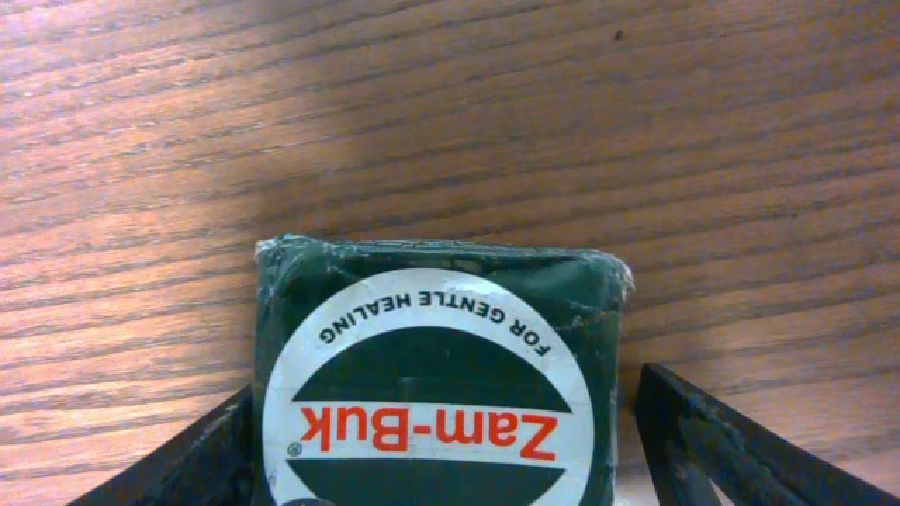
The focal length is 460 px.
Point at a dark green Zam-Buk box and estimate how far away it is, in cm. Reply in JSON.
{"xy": [436, 380], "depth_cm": 7.6}
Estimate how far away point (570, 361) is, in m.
0.075
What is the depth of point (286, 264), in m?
0.079
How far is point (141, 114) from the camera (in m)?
0.105
